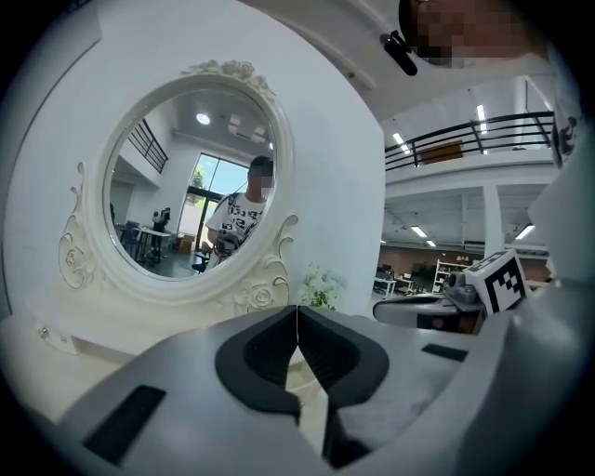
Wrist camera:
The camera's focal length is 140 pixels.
(1) Can you see whether the surface at (247,156) or the surface at (311,269) is farther from the camera?
A: the surface at (247,156)
B: the surface at (311,269)
Solution: B
(2) How far away does the surface at (365,244) sit from the point where this was shot?
A: 105.6 in
B: 25.2 in
C: 51.5 in
Solution: B
(3) How far is the surface at (205,290) from me, looking through this camera?
A: 10.6 in
B: 40.6 in
C: 20.8 in
D: 79.3 in
Solution: A
(4) Distance of the surface at (247,156) relative to the surface at (205,290)?
A: 14.1 in
B: 24.4 in
C: 4.6 in
D: 8.1 in
Solution: A
